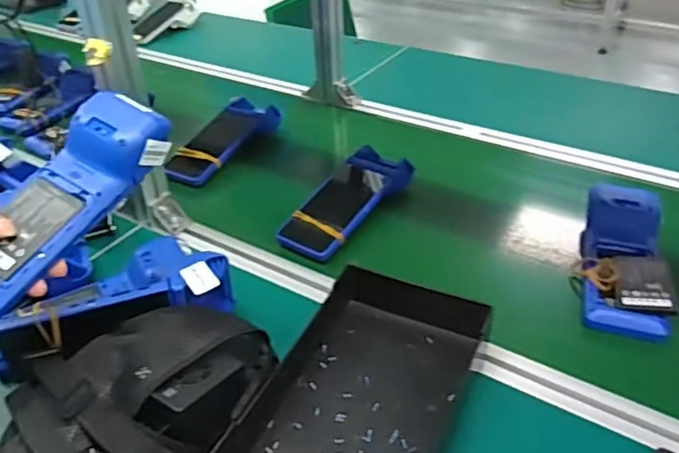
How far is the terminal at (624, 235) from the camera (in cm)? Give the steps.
Opposite edges: (616, 185), (627, 335)
True span ≈ 17.5 cm
Apparent span = √((627 - 616)² + (335 - 185)²) = 150 px
Focal length ≈ 610 px
Distance = focal length × true span / apparent span = 610 × 17.5 / 150 = 71.2 cm
